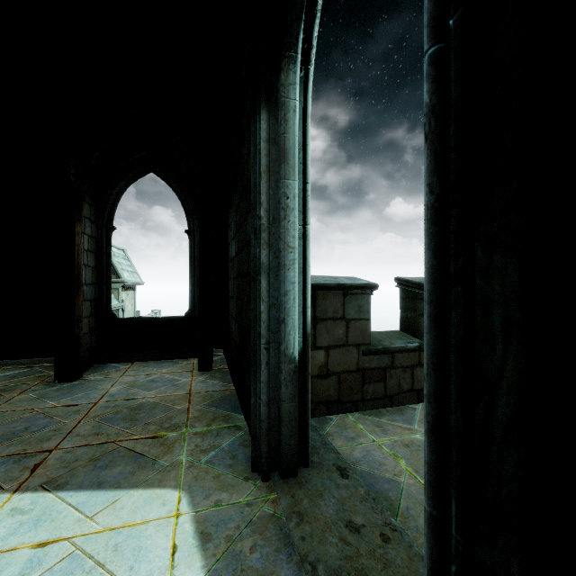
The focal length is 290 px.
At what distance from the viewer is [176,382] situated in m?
4.75

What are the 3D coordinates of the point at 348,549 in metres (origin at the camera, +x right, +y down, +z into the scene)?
(0.35, 1.51, 1.67)

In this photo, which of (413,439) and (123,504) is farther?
(413,439)

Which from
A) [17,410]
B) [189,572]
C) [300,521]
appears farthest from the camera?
[17,410]

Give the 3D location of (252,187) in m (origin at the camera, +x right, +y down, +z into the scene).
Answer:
(-0.30, -0.85, 2.45)

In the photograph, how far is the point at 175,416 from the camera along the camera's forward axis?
3.52 m

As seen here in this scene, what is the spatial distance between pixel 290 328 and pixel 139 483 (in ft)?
5.69

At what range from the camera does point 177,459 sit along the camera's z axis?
2.63m

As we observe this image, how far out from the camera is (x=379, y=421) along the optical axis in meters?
3.38

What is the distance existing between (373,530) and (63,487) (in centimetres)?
235

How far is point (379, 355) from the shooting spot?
3.70 metres

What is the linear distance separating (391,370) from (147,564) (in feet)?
10.1

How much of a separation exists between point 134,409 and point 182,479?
177 cm

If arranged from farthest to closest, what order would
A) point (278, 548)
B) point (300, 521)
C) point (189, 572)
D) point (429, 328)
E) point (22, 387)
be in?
point (22, 387), point (300, 521), point (278, 548), point (189, 572), point (429, 328)

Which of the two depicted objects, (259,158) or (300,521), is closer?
(300,521)

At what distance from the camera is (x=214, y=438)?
2.99 metres

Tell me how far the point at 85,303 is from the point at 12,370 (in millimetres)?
1939

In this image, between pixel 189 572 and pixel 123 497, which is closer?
pixel 189 572

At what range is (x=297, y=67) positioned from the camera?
7.47 feet

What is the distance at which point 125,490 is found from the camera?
2.23 m

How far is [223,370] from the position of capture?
548 centimetres

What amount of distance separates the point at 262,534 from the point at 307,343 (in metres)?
1.29

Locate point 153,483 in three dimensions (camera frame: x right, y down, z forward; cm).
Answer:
(-108, 157, 231)
